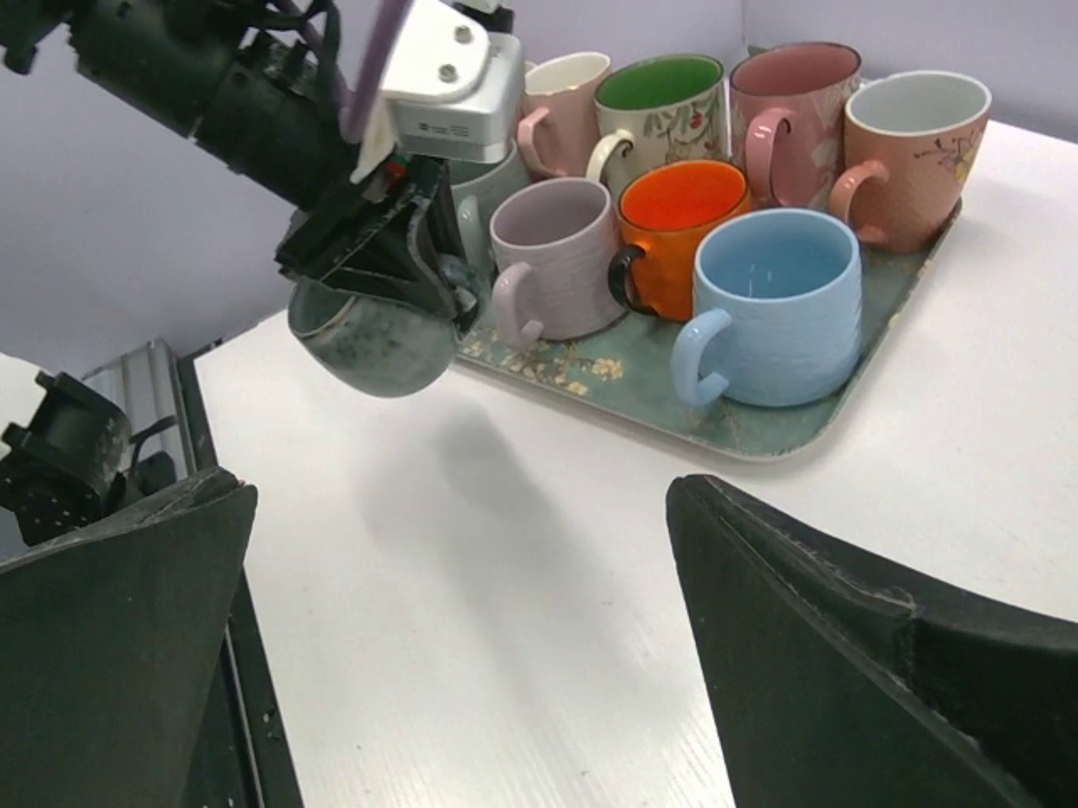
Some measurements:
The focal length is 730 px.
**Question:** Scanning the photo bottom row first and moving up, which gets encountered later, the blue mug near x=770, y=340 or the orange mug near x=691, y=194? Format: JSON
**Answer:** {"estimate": "the orange mug"}

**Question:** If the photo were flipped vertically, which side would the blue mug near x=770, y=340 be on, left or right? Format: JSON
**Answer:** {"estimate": "right"}

